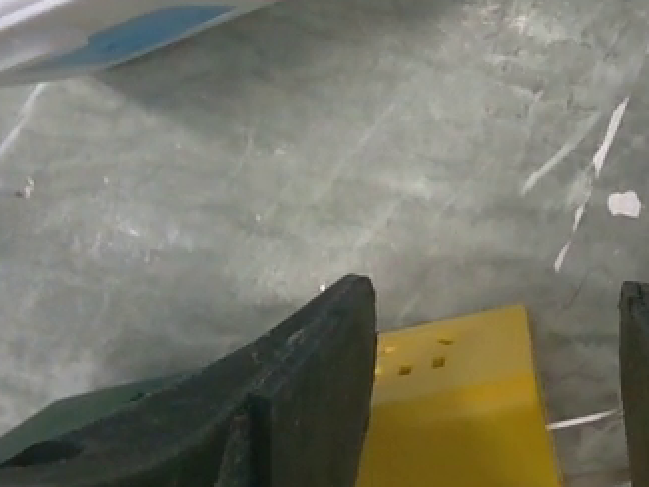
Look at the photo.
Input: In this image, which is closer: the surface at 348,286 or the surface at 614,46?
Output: The surface at 348,286
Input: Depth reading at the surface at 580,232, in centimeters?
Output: 18.7 cm
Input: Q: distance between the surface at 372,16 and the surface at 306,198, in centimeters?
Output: 4.4 cm
